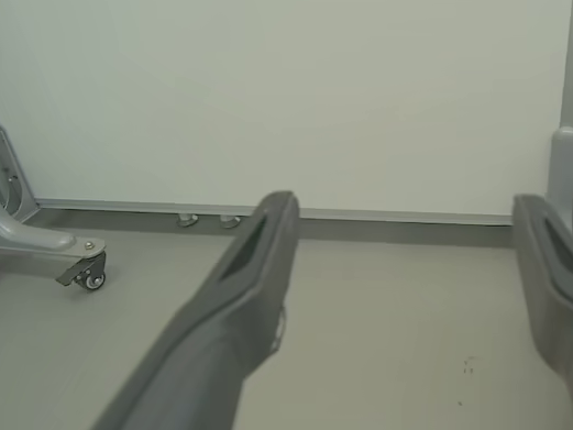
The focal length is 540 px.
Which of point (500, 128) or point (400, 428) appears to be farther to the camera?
point (500, 128)

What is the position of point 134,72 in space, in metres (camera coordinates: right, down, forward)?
(-0.238, -0.229, 0.893)

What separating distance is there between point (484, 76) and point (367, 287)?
37.3 centimetres

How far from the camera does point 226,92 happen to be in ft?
2.832

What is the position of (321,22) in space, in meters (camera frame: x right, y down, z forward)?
(0.049, -0.274, 0.752)

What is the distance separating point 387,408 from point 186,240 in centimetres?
53.6

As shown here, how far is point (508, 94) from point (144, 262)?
68.9cm

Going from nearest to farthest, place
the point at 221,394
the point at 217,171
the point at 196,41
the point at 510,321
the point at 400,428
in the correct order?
the point at 221,394, the point at 400,428, the point at 510,321, the point at 196,41, the point at 217,171

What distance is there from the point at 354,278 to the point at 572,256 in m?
0.806

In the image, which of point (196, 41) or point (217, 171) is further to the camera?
point (217, 171)

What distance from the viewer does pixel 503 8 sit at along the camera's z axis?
2.170 ft

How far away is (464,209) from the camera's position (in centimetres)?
84.6

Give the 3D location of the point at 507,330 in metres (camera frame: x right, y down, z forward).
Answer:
(0.307, 0.164, 0.728)

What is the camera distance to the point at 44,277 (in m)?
1.041

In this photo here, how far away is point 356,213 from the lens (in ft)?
2.998

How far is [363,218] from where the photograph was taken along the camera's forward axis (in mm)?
915

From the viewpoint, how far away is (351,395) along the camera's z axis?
0.700 m

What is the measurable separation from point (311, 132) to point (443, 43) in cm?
25.2

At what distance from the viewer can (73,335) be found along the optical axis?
35.30 inches

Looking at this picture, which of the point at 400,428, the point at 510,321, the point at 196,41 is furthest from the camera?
the point at 196,41

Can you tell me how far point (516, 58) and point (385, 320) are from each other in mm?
421

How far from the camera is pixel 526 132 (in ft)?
2.437

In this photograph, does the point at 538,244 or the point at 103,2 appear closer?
the point at 538,244
